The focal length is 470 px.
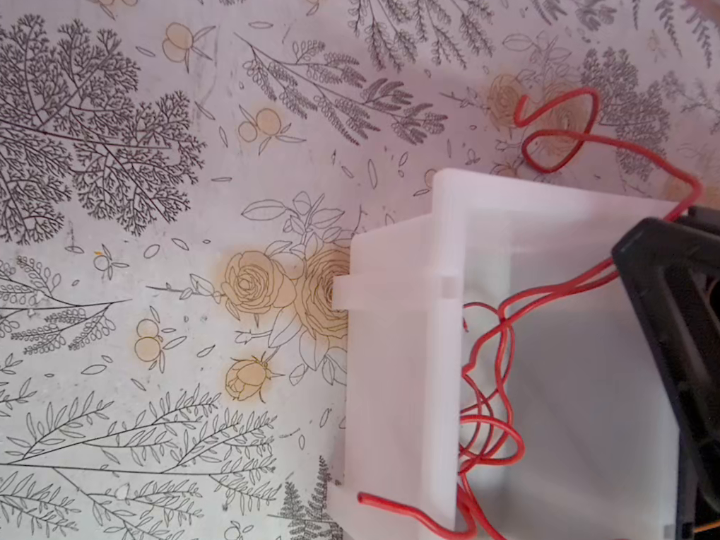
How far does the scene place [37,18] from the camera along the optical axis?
170 mm

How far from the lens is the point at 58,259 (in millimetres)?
167

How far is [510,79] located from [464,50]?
0.107 ft

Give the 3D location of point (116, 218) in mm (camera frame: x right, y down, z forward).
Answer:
(-98, -20, 179)

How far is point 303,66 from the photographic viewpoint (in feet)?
0.739

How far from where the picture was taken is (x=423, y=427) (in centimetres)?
15.6

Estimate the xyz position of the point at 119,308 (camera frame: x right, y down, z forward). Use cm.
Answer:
(-9.7, 1.4, 17.7)

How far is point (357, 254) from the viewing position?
8.58 inches

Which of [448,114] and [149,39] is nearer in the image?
[149,39]

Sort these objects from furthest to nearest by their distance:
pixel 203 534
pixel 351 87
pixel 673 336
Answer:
pixel 351 87 > pixel 203 534 > pixel 673 336

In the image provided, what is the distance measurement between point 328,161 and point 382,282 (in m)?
0.069

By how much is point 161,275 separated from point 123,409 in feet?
0.176

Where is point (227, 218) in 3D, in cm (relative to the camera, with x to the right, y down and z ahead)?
(-5.9, -2.0, 20.2)

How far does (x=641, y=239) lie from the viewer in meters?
0.176

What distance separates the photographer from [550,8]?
30.4 cm

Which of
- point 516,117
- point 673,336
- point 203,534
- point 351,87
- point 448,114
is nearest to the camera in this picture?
point 673,336

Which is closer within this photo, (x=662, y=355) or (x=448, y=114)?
(x=662, y=355)

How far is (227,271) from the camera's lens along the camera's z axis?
20.0 cm

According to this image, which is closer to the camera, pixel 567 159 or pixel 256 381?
pixel 256 381

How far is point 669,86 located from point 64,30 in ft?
1.160

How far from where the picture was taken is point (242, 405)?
0.200 m

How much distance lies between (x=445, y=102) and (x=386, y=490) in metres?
0.182

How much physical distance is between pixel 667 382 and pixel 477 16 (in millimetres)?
196
